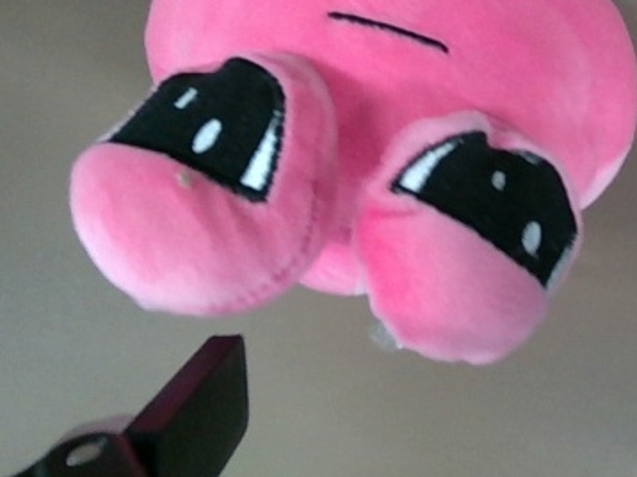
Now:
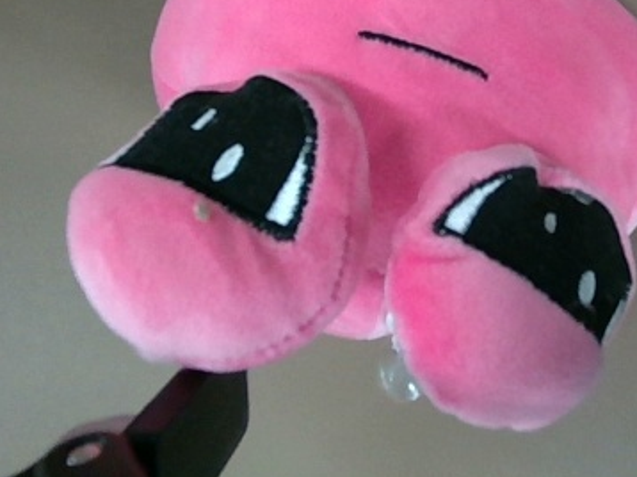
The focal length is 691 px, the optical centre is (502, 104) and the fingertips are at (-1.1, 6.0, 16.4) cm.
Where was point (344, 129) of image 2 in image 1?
[310, 102]
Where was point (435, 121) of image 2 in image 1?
[399, 93]
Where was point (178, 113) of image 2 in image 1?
[164, 93]
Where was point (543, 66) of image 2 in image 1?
[502, 39]
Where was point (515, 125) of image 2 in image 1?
[473, 94]
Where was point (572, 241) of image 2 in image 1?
[518, 196]
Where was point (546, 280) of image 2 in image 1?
[492, 230]
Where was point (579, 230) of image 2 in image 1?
[525, 186]
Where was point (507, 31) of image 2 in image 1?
[468, 7]
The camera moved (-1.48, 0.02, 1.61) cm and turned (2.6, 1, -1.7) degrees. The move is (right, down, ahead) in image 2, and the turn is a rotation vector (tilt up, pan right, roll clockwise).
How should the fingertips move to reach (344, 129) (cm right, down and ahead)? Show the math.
Match in image 1: (310, 102)
Lens distortion: small
With the camera's turn undone = (310, 102) rotated by (-2.6, -1, 1.7) degrees = (296, 128)
Shift in x = 296 − 344 = -48 px
Pixels from centre = 296 − 502 = -206 px
Depth = (focal length × move right − pixels from centre × move ahead) ÷ shift = (691 × (-1.48) − (-206) × 1.61) ÷ (-48) = (-1022.68 − (-331.66)) ÷ (-48) = -691.02 ÷ (-48) = 14.4 cm
Right of the camera = (x − centre x) × depth ÷ focal length = (344 − 502) × 14.4 ÷ 691 = -3.3 cm
Down from the camera = (y − centre y) × depth ÷ focal length = (129 − 104) × 14.4 ÷ 691 = 0.5 cm
From the fingertips = (right, down, depth) − fingertips = (-3.3, 0.5, 14.4) − (-1.1, 6.0, 16.4) = (-2.2, -5.5, -2.0) cm
Between the fingers? no
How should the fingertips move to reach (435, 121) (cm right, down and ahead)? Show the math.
Match in image 1: (399, 93)
Lens distortion: small
With the camera's turn undone = (399, 93) rotated by (-2.6, -1, 1.7) degrees = (387, 121)
Shift in x = 387 − 435 = -48 px
Pixels from centre = 387 − 502 = -115 px
Depth = (focal length × move right − pixels from centre × move ahead) ÷ shift = (691 × (-1.48) − (-115) × 1.61) ÷ (-48) = (-1022.68 − (-185.15)) ÷ (-48) = -837.53 ÷ (-48) = 17.4 cm
Right of the camera = (x − centre x) × depth ÷ focal length = (435 − 502) × 17.4 ÷ 691 = -1.7 cm
Down from the camera = (y − centre y) × depth ÷ focal length = (121 − 104) × 17.4 ÷ 691 = 0.4 cm
From the fingertips = (right, down, depth) − fingertips = (-1.7, 0.4, 17.4) − (-1.1, 6.0, 16.4) = (-0.6, -5.6, 1.0) cm
Between the fingers? no
